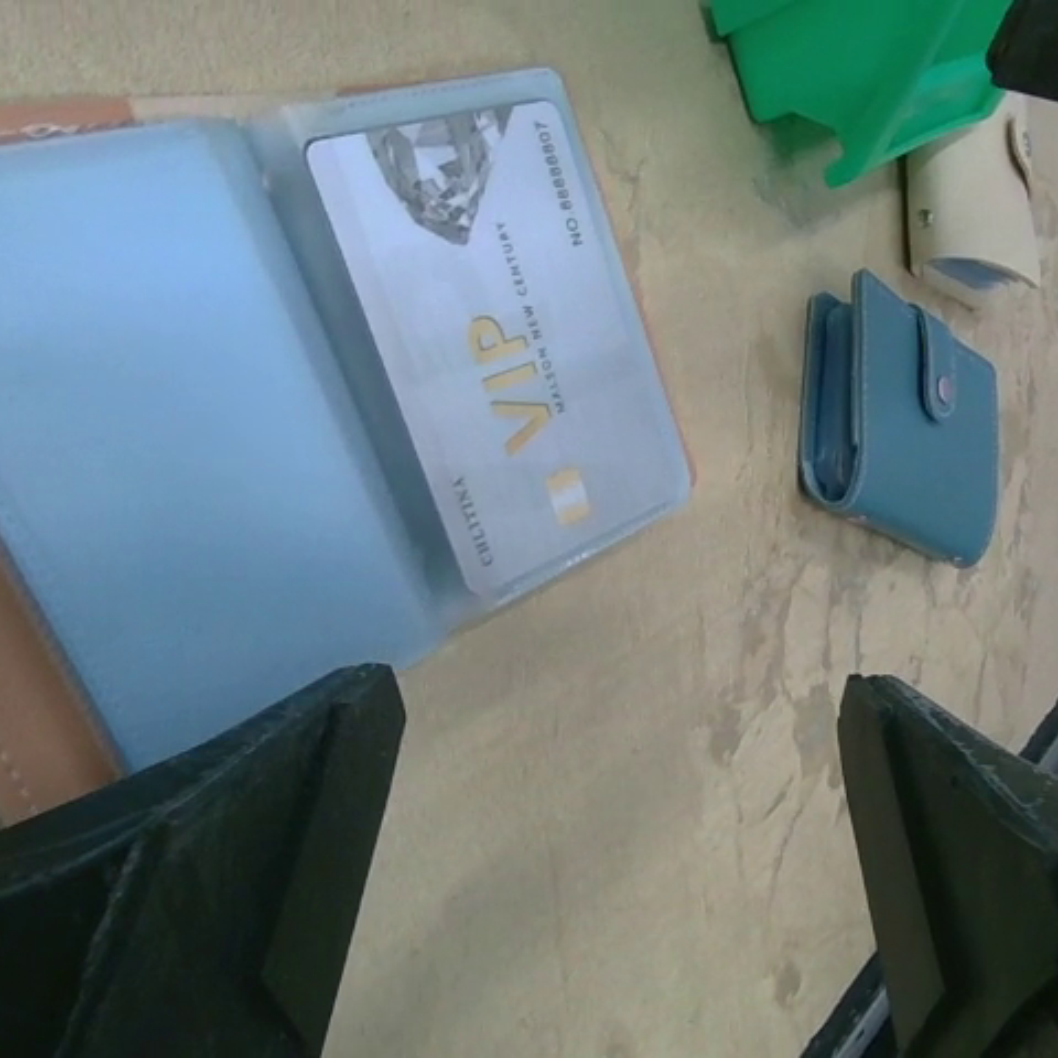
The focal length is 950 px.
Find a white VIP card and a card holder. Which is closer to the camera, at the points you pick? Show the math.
White VIP card: pixel (468, 221), depth ≈ 17.9 cm
Card holder: pixel (902, 463), depth ≈ 30.6 cm
Compare the depths: 17.9 < 30.6
Closer to the camera: white VIP card
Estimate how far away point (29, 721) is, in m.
0.13
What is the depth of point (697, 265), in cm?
26.4
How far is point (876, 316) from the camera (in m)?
0.30
